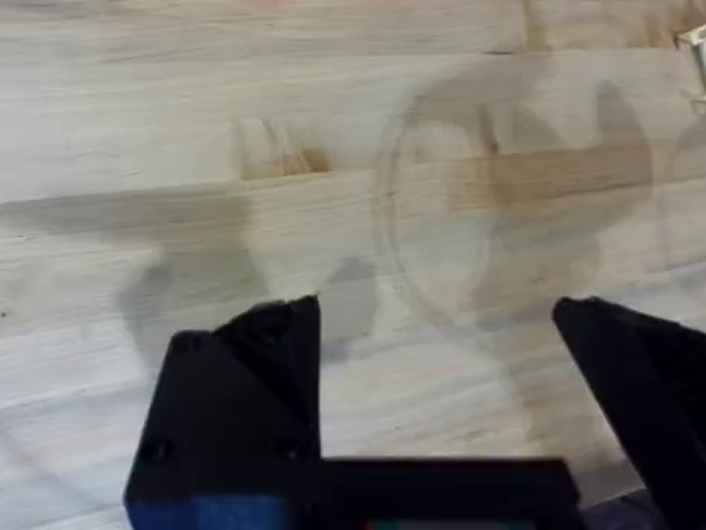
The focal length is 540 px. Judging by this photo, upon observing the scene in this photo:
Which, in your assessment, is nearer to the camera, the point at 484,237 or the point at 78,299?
the point at 78,299

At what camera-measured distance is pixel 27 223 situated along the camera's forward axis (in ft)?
1.167

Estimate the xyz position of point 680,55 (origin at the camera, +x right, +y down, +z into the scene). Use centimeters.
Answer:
(33.6, -21.6, 57.8)

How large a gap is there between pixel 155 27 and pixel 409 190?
0.776ft

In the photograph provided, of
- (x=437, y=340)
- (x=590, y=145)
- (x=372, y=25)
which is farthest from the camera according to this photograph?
(x=590, y=145)

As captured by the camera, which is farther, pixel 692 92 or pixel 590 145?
pixel 692 92

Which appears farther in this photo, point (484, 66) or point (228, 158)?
point (484, 66)

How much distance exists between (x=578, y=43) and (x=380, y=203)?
10.23 inches

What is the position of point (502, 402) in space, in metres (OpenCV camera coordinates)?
(0.139, 0.129, 0.510)

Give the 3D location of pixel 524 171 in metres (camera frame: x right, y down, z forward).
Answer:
(0.158, -0.087, 0.510)

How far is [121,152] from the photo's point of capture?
14.86 inches

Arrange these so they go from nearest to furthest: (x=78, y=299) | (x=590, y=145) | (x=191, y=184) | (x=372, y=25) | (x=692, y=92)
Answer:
(x=78, y=299) → (x=191, y=184) → (x=372, y=25) → (x=590, y=145) → (x=692, y=92)

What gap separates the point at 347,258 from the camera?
0.447 metres

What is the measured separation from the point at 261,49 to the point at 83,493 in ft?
1.174

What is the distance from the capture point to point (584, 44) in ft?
1.745

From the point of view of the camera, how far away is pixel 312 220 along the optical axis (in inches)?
17.08

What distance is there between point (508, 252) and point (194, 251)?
0.932 ft

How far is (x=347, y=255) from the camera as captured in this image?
44.7cm

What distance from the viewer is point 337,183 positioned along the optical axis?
44.1 centimetres

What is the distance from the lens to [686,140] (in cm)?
58.6

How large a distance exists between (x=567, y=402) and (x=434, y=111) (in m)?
0.309

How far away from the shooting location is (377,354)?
0.460 metres

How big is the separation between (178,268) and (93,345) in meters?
0.081
